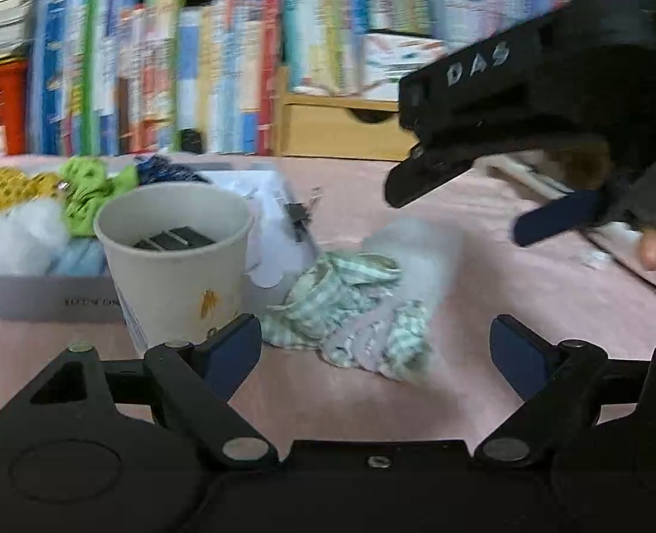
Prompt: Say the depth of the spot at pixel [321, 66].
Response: 602mm

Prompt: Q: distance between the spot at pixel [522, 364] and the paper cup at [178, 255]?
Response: 126mm

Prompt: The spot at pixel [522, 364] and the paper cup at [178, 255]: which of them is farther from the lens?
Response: the paper cup at [178, 255]

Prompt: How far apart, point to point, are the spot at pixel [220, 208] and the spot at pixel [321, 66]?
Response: 466mm

